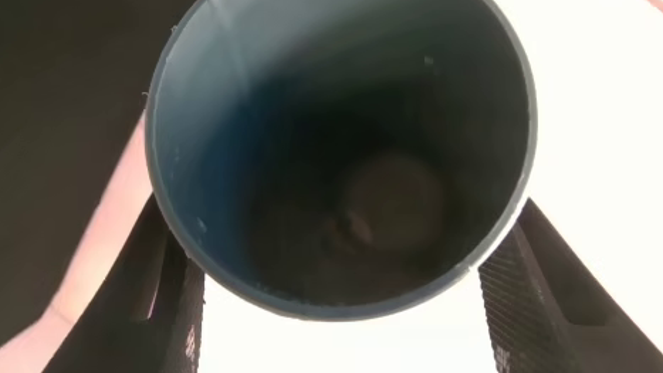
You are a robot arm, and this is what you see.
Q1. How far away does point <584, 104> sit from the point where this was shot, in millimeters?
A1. approx. 449 millimeters

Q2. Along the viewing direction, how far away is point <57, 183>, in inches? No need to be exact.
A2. approx. 18 inches

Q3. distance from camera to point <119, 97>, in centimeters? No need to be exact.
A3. approx. 44 centimeters

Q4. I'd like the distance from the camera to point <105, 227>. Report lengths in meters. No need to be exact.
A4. approx. 0.65 meters

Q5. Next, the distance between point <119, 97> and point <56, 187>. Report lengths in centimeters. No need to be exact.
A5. approx. 12 centimeters

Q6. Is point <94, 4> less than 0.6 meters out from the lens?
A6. yes

